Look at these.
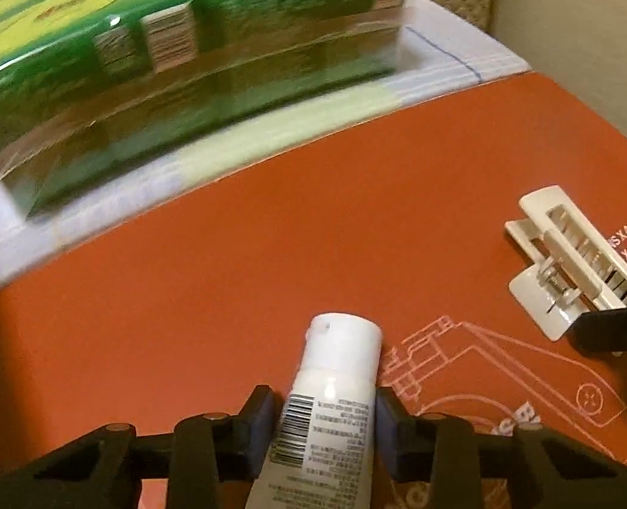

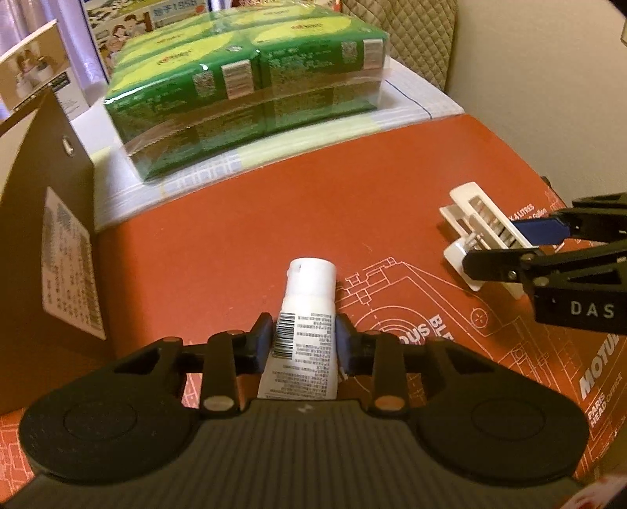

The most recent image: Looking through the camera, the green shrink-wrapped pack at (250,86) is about 22 cm away.
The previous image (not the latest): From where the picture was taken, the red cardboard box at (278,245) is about 21 cm away.
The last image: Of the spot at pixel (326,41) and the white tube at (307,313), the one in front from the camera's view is the white tube at (307,313).
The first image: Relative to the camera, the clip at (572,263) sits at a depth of 17 cm.
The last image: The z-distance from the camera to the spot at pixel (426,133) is 28 cm.
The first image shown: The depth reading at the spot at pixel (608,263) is 17 cm.
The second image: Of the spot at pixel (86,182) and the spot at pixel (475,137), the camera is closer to the spot at pixel (86,182).
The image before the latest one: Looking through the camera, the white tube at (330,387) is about 14 cm away.
